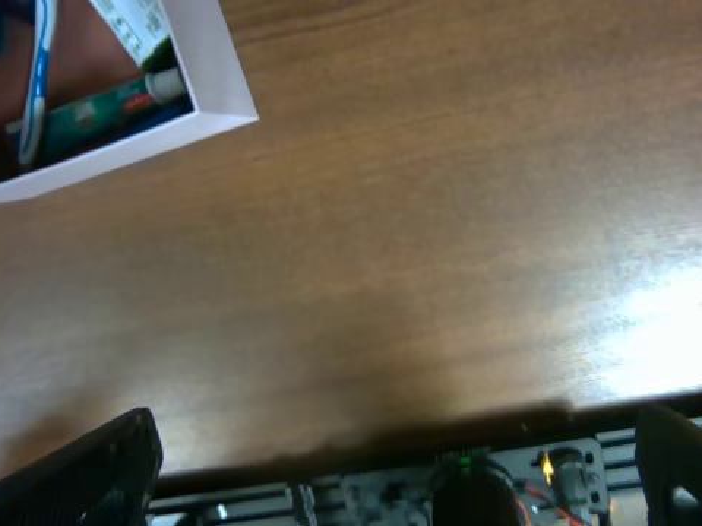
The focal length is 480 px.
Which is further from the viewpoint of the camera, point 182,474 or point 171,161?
point 182,474

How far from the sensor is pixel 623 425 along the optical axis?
0.348 m

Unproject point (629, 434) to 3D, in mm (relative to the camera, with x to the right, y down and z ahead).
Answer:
(204, 126, 331)

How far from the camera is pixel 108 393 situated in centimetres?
41.6

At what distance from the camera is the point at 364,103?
323 mm

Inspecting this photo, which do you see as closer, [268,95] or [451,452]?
[268,95]

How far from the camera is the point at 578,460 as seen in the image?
1.098ft

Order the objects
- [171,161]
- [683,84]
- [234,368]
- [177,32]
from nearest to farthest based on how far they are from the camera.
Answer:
[177,32], [683,84], [171,161], [234,368]

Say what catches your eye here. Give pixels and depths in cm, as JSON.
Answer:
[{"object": "container", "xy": [97, 151], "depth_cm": 26.1}]

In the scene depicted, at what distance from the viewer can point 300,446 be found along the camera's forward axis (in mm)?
402

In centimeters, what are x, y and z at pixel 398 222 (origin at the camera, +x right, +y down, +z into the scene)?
(3.5, -2.9, 34.0)

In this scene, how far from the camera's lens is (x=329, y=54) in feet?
1.044

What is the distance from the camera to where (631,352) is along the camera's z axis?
0.338 metres

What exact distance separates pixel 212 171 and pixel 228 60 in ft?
0.263

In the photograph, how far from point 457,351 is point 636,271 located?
142 mm

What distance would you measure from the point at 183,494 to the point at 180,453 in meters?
0.043

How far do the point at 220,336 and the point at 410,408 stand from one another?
0.162 m

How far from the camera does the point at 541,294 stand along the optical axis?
338 millimetres
